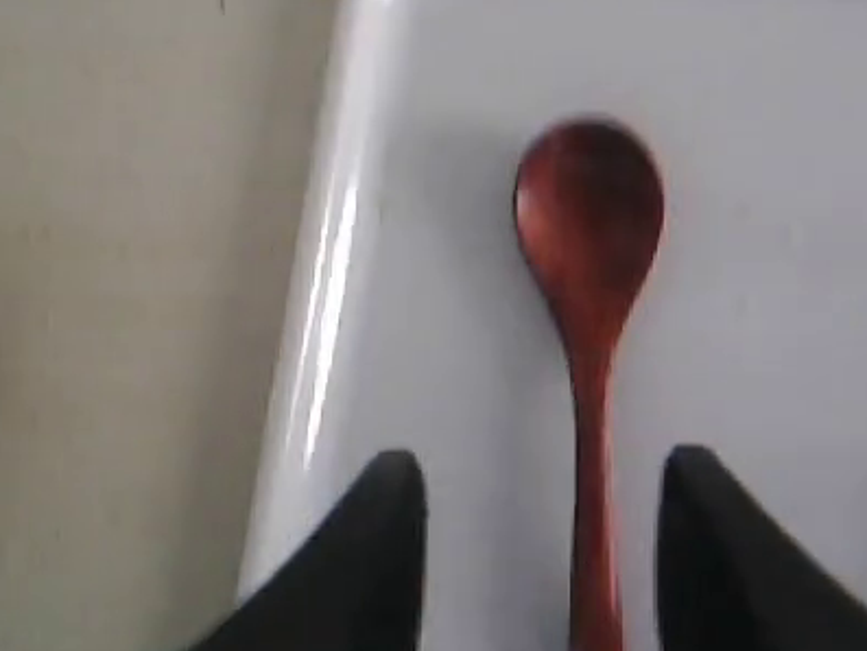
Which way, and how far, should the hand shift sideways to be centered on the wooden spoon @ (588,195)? It's 0.013 m right.
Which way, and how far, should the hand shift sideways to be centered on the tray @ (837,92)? It's 0.083 m right.
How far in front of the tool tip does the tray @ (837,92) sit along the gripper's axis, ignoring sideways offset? Looks like 0.195 m.
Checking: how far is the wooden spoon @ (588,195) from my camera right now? The depth is 0.285 m.
